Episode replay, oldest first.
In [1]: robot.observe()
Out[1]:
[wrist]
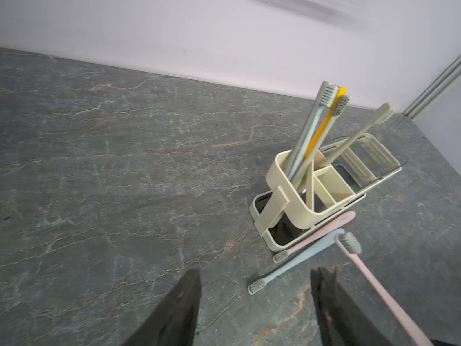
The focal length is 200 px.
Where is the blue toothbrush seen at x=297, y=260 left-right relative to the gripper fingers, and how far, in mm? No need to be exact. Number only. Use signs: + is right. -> 63
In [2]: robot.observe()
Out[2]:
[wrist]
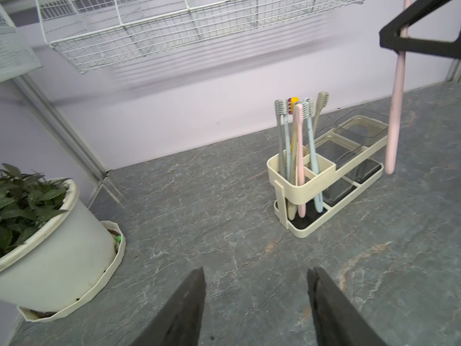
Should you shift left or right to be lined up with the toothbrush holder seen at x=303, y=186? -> right
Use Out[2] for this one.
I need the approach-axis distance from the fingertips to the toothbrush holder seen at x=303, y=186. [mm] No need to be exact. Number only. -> 165
